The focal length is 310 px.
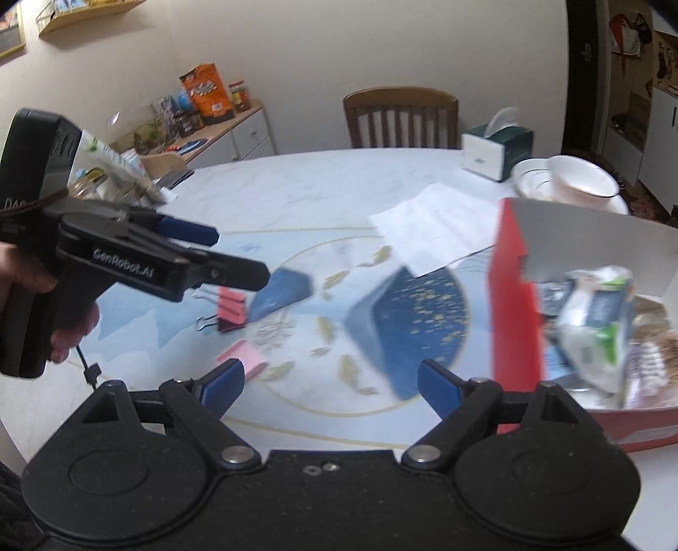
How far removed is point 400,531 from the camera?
1.49 inches

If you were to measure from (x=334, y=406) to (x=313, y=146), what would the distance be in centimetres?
128.3

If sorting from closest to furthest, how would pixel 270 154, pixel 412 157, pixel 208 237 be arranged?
pixel 208 237 → pixel 412 157 → pixel 270 154

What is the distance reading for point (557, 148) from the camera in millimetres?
1005

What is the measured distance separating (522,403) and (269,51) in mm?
1402

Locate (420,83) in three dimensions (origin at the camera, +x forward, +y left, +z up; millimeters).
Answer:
(1002, -343, 802)

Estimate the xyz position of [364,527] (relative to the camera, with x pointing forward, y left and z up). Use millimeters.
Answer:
(39, -5, -37)

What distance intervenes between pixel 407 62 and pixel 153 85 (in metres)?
1.008

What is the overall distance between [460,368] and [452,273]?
128 mm

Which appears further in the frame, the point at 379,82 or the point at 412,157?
the point at 379,82

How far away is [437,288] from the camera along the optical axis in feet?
1.120

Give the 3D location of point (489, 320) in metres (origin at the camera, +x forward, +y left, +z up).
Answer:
(0.298, -0.163, -0.031)

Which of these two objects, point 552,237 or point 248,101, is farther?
point 248,101

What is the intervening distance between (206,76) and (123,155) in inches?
19.41

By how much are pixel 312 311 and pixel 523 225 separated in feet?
0.801

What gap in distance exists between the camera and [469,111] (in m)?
1.031

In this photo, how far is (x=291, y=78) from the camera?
3.556 ft

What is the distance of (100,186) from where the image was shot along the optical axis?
537mm

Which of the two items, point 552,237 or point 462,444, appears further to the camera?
point 552,237

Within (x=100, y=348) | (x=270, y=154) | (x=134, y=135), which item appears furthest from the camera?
(x=270, y=154)

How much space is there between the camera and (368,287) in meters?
0.360

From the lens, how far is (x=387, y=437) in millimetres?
238

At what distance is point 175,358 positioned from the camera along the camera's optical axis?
0.332 metres
